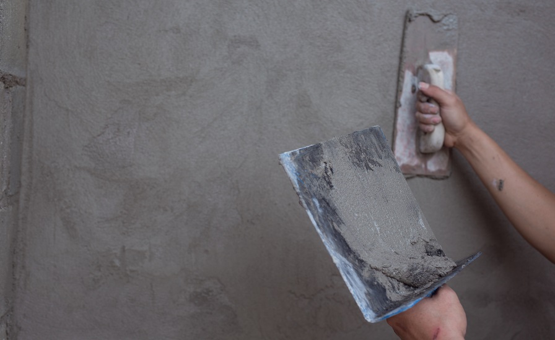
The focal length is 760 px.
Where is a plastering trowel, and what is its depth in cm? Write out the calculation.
Position in the image: (370, 221)
Opposite edges: (320, 143), (417, 301)
Apparent span = √((417 − 320)² + (301 − 143)²) = 185 px
True span ≈ 25.0 cm
Distance = focal length × true span ÷ apparent span = 760 × 25.0 ÷ 185 = 102.7 cm
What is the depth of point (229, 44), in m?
1.189
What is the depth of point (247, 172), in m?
1.201
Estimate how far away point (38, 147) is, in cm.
114.6
